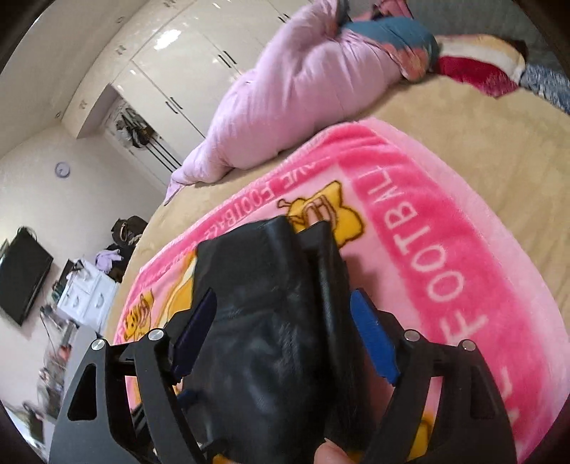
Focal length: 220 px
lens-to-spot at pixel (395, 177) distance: 0.300m
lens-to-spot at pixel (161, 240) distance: 0.945m
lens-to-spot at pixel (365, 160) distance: 0.371m
